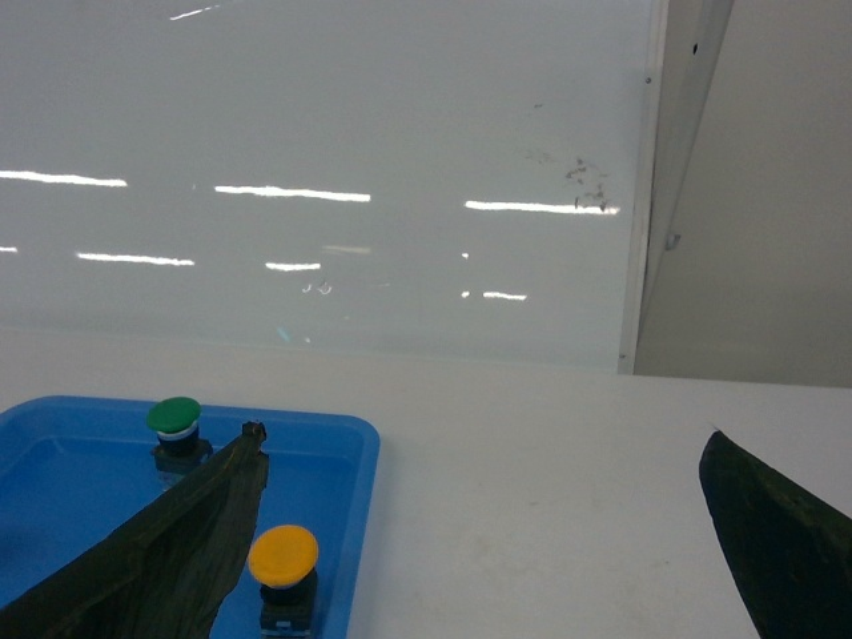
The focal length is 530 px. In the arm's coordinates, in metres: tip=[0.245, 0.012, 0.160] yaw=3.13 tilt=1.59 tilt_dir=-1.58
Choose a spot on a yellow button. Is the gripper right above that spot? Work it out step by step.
Yellow button: pixel (284, 570)
Where the gripper would land: below the picture
Gap right in the picture ≈ -0.085 m
Gap up in the picture ≈ 0.109 m
Picture right, in the arm's axes = (cos(yaw), sin(yaw)) = (cos(3.13), sin(3.13)) = (-1.000, 0.012)
Picture up, in the arm's axes = (-sin(yaw), cos(yaw)) = (-0.012, -1.000)
Move = gap right · picture right + gap up · picture up = -0.085 · (-1.000, 0.012) + 0.109 · (-0.012, -1.000) = (0.084, -0.110) m
Goal = tip + move = (0.245, 0.012) + (0.084, -0.110) = (0.329, -0.098) m
Length of the move = √(0.084² + (-0.110)²) = 0.138 m
Lined up (within 0.02 m)? 0.138 ≥ 0.02, so no
